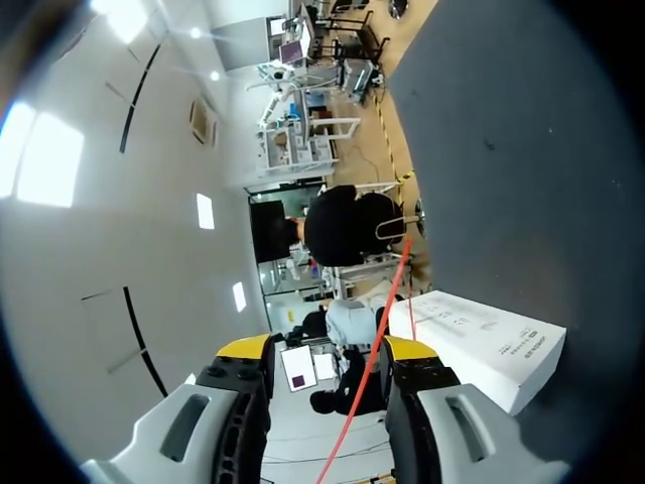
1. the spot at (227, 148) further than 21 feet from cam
no
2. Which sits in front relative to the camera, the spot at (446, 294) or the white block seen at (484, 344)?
the white block seen at (484, 344)
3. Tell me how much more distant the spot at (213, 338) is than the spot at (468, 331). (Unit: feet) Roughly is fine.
about 9 feet
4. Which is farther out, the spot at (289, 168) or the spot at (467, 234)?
the spot at (289, 168)
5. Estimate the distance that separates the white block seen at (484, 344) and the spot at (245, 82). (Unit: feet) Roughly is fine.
about 19 feet
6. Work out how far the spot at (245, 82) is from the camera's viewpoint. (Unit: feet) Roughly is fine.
about 12 feet
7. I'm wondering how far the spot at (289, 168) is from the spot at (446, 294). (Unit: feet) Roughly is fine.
about 15 feet
